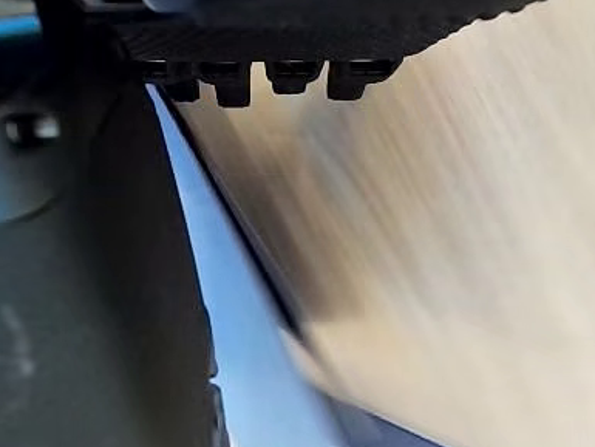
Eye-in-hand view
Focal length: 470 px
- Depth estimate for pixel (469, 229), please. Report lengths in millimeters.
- Approx. 179mm.
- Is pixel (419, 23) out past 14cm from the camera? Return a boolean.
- False
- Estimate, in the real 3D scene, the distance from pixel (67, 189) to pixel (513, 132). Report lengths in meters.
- Approx. 0.134m.
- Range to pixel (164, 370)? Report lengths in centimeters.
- Approx. 7.6cm.
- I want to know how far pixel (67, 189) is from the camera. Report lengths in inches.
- Approx. 2.1in.
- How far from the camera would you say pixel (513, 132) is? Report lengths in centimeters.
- Approx. 14.6cm.
